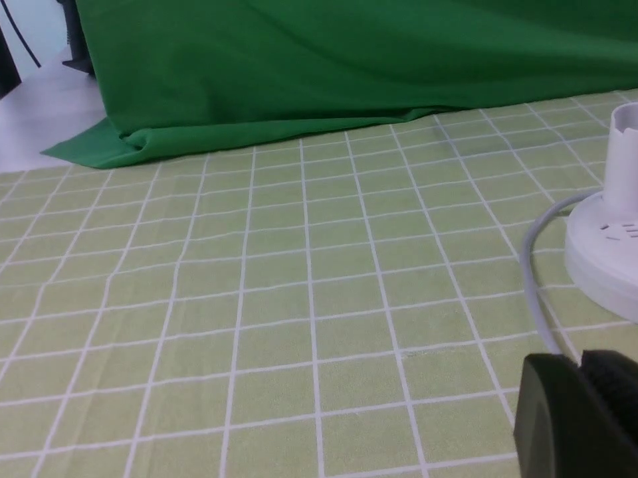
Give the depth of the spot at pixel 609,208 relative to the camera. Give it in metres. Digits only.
0.390
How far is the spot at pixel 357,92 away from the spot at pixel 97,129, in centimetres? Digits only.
31.8
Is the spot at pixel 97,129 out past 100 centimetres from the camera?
Nope
